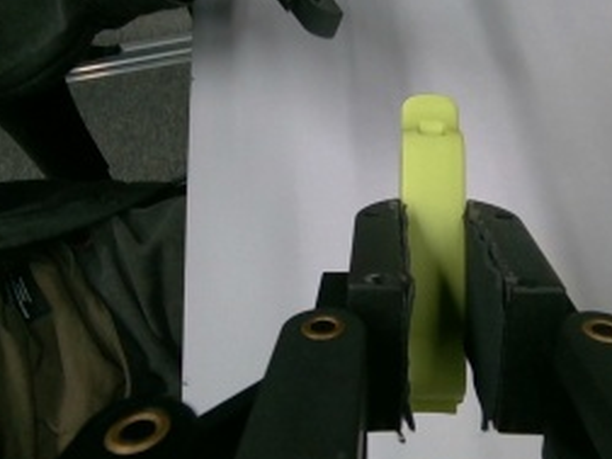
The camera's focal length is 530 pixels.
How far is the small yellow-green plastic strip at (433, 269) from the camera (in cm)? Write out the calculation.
Real size ≈ 5.5 cm
Edge pixels: (433, 95), (433, 411)
Apparent size = 411 − 95 = 316 px
Depth = focal length × real size / apparent size = 530 × 5.5 / 316 = 9.2 cm
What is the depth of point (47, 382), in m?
0.343
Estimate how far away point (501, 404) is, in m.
0.072
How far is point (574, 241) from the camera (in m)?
0.286
